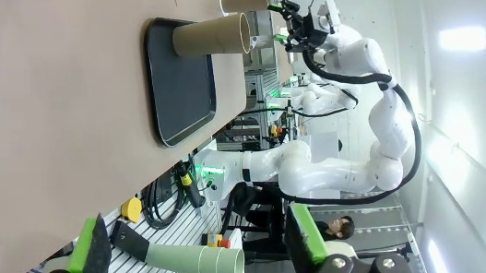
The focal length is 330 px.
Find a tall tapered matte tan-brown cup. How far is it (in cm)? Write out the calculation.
Position in the image: (222, 35)
Opposite edges: (172, 37), (249, 33)
Span in the image = √((249 - 172)² + (37 - 33)²) = 77 px
Physical span ≈ 16.8 cm
Depth = focal length × physical span / span in the image = 330 × 16.8 / 77 = 72.0 cm
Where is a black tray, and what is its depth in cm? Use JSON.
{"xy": [181, 83], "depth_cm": 75.6}
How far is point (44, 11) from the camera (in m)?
0.385
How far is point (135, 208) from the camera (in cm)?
76.8
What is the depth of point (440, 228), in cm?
330.2
